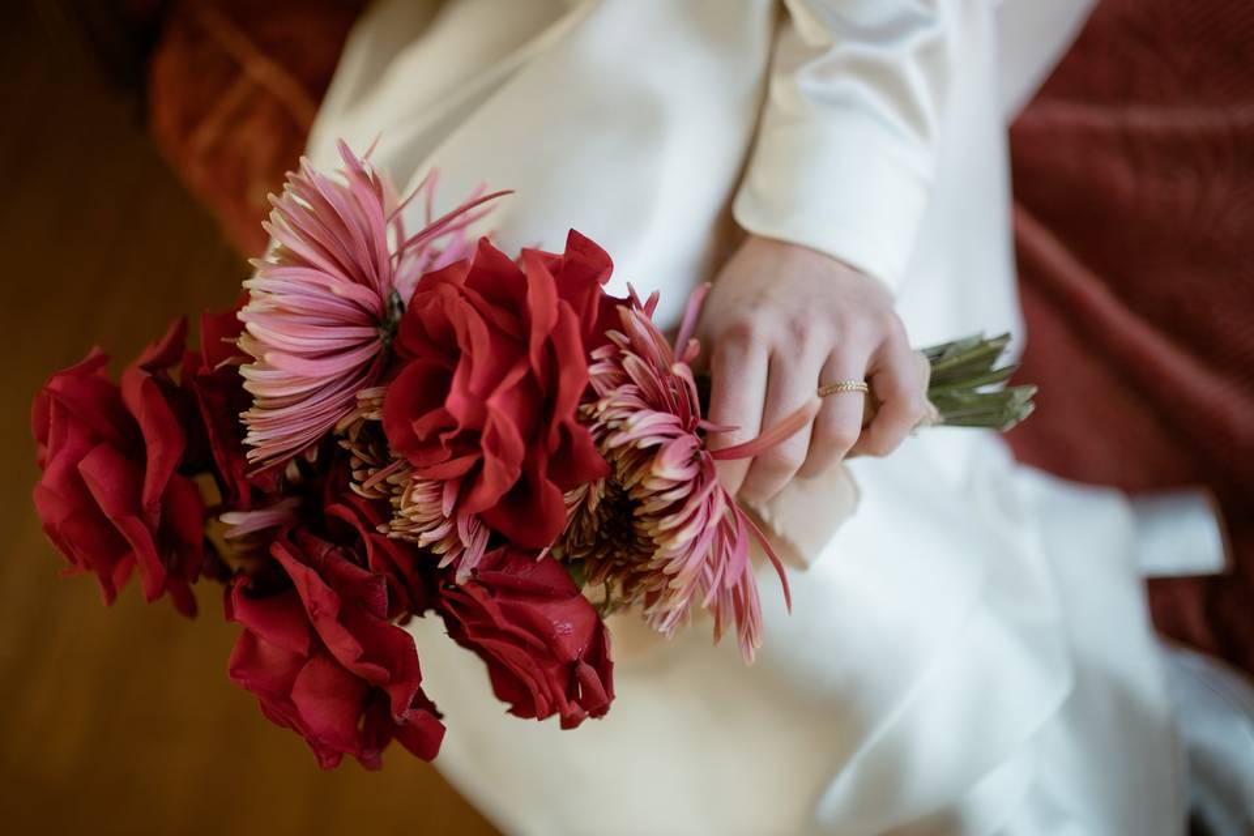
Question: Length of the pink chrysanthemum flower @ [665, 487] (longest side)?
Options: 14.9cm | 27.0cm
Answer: 14.9cm

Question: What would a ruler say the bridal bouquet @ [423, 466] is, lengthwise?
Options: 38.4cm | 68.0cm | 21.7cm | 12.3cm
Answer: 38.4cm

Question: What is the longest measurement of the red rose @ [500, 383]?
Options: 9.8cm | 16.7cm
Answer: 9.8cm

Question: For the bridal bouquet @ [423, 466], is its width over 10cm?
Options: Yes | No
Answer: Yes

